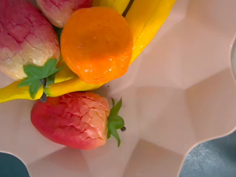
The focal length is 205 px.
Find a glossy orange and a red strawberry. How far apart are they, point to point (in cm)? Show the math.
Glossy orange: at (96, 45), depth ~ 14.8 cm
Red strawberry: at (72, 123), depth ~ 18.1 cm
Difference across the image ~ 6.6 cm
Depth difference = 18.1 - 14.8 = 3.3 cm
Distance = sqrt(difference across the image**2 + depth difference**2) = sqrt(6.6**2 + 3.3**2) = 7.4 cm
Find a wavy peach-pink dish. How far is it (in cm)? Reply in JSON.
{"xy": [191, 96], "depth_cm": 20.9}
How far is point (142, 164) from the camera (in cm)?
20.6
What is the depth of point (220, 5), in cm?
16.9
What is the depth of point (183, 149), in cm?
19.9
